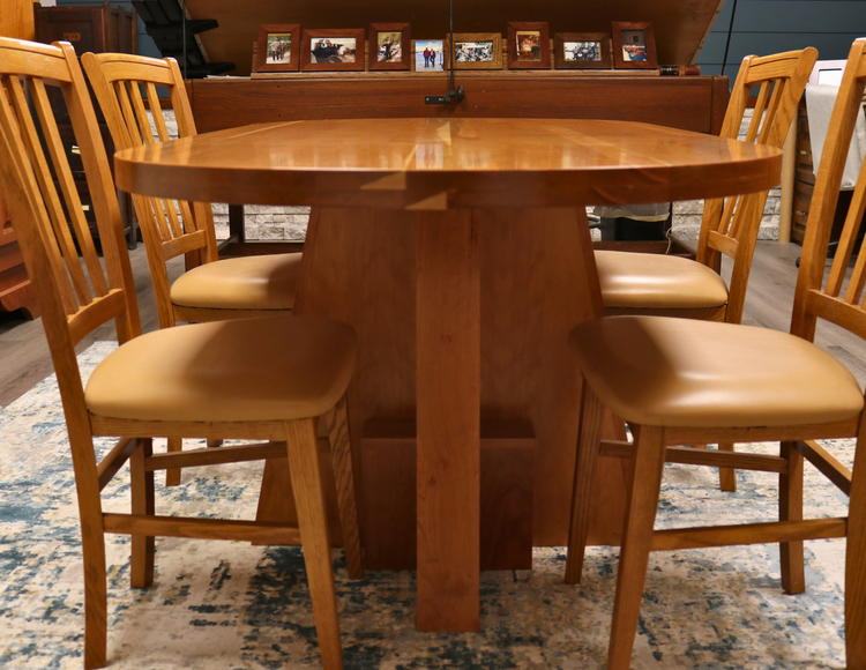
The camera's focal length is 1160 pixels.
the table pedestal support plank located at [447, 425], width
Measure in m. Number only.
0.10
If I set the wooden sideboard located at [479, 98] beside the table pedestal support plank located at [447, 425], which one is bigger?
wooden sideboard
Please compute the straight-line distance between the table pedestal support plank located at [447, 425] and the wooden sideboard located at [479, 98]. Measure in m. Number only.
1.89
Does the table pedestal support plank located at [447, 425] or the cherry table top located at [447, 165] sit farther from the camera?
table pedestal support plank
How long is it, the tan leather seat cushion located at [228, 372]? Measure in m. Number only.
0.44
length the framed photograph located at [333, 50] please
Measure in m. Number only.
0.21
